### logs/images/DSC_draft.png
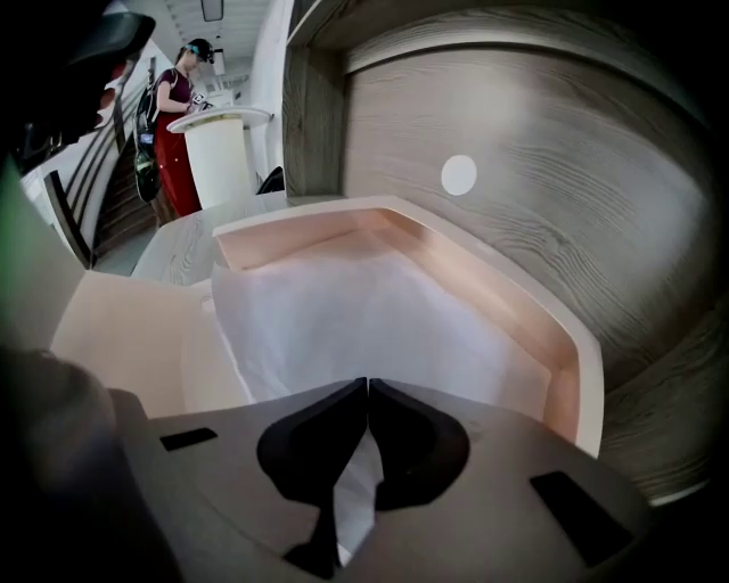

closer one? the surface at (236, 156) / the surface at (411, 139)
surface at (411, 139)
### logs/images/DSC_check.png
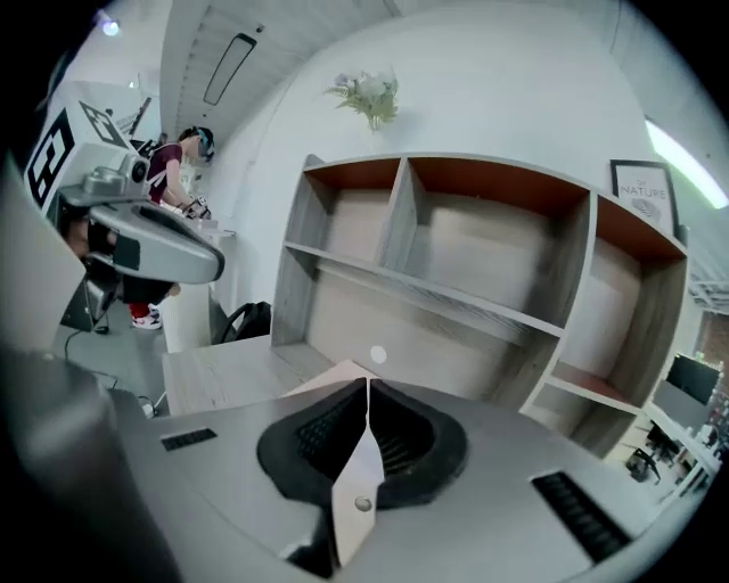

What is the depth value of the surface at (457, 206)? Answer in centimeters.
34.5
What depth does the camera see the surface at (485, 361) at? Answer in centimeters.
32.9
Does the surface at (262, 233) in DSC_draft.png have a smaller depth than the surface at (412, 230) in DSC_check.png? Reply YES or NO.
YES.
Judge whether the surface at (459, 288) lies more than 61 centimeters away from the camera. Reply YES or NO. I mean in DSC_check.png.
NO.
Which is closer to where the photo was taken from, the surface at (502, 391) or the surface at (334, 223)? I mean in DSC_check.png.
surface at (502, 391)
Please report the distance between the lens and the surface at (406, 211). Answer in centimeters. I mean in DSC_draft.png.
18.8
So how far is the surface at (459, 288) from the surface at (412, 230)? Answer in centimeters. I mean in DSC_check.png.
16.9
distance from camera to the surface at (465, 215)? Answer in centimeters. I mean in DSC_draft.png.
18.7
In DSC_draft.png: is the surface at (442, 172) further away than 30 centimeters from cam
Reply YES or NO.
NO.
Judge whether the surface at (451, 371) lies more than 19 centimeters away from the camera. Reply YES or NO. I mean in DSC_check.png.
YES.
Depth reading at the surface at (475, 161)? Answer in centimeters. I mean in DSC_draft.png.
14.8
